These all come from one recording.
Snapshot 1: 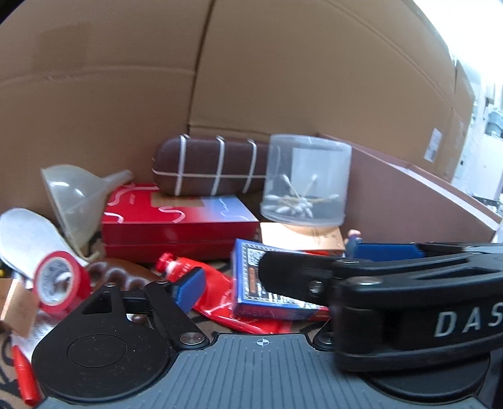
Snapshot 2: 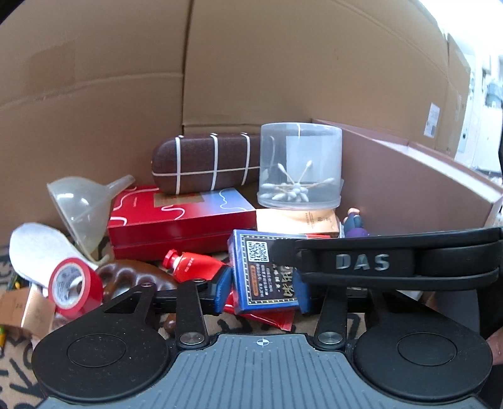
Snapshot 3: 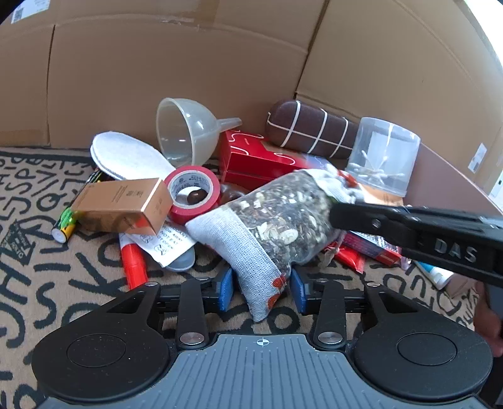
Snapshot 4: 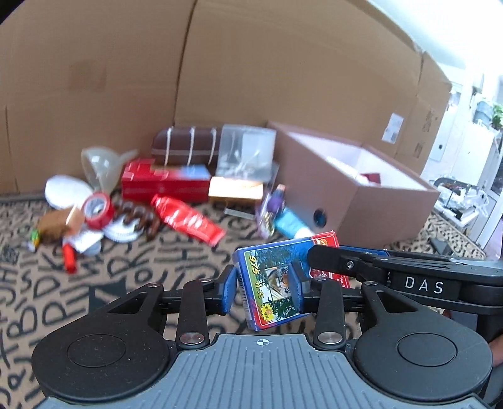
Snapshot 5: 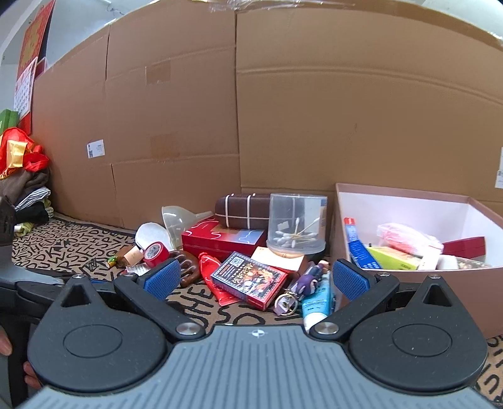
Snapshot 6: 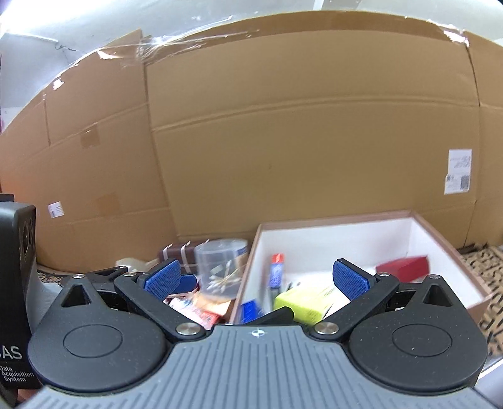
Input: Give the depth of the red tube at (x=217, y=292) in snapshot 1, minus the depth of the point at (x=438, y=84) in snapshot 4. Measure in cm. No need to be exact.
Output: -42 cm
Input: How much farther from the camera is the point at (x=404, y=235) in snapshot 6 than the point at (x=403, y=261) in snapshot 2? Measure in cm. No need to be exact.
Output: 34 cm
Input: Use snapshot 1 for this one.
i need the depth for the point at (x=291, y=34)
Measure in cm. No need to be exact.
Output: 23 cm
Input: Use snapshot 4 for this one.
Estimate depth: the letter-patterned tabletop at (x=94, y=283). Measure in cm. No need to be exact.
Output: 20 cm
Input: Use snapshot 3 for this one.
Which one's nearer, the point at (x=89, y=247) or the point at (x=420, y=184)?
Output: the point at (x=89, y=247)
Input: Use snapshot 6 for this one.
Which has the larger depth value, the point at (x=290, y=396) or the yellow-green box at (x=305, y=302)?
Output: the yellow-green box at (x=305, y=302)
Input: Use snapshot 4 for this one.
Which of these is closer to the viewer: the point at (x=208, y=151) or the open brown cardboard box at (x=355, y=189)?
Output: the open brown cardboard box at (x=355, y=189)
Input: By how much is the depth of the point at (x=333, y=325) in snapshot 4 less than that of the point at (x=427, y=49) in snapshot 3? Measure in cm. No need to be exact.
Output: 18 cm
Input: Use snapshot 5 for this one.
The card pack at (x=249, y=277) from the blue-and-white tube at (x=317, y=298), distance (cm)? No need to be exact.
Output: 10 cm
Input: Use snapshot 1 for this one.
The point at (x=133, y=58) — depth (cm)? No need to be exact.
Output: 17 cm
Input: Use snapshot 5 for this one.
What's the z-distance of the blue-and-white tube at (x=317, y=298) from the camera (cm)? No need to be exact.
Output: 28 cm
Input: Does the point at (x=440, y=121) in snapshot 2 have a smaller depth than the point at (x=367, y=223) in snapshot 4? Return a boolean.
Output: false
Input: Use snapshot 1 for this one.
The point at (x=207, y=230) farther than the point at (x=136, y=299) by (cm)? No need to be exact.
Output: 11 cm
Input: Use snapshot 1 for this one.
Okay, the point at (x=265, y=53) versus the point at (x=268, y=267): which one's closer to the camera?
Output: the point at (x=268, y=267)
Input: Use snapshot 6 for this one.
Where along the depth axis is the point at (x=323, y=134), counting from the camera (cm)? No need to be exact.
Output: 37 cm
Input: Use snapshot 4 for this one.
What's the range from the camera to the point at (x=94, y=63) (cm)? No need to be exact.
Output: 24 cm
